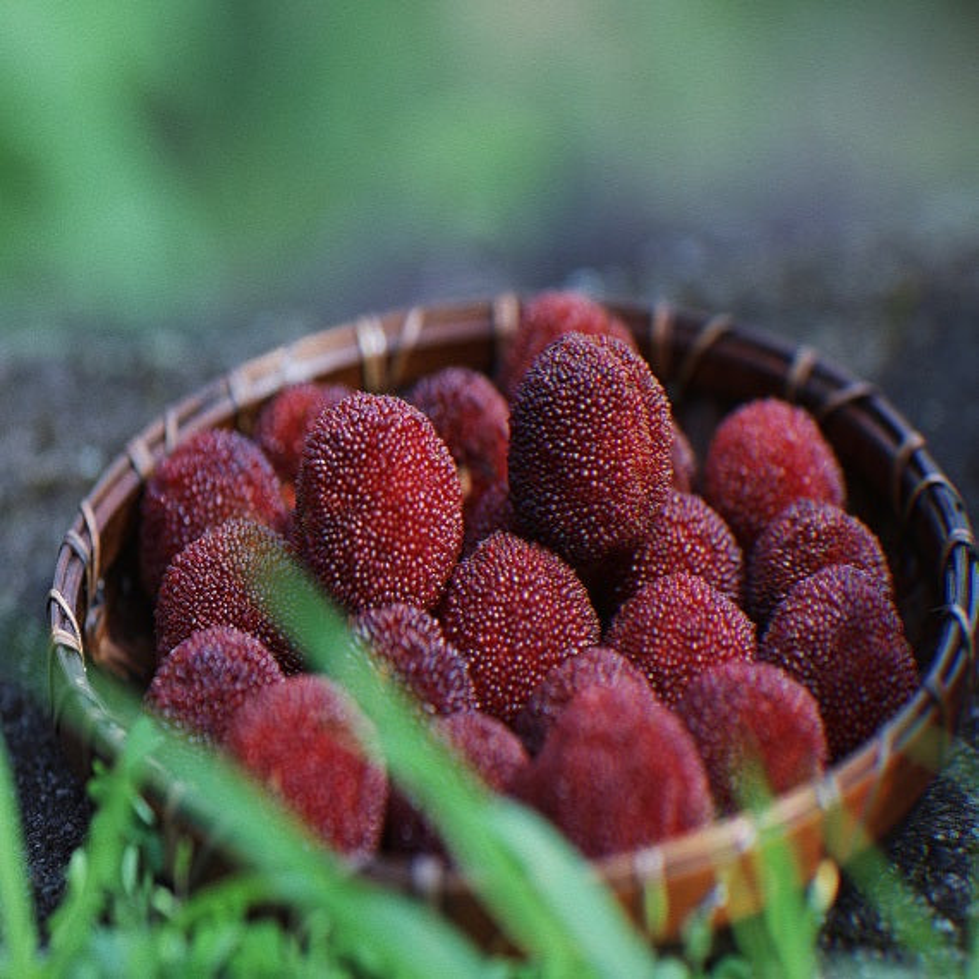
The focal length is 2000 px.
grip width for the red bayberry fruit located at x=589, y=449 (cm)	2.6
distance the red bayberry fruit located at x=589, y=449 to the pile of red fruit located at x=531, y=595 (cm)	2.5
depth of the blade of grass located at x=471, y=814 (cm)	25.0
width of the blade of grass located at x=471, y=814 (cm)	0.8
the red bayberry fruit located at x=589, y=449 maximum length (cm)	3.6
